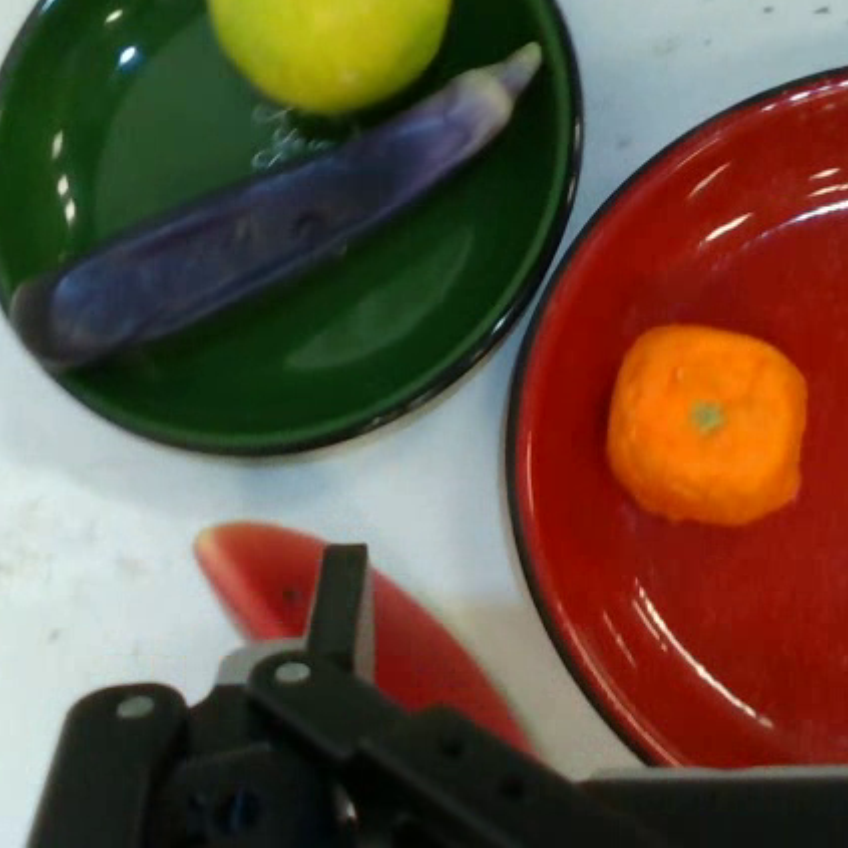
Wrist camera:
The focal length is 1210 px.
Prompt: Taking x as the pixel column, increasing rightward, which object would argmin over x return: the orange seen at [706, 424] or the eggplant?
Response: The eggplant.

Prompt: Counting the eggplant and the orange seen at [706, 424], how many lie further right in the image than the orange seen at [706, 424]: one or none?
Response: None.

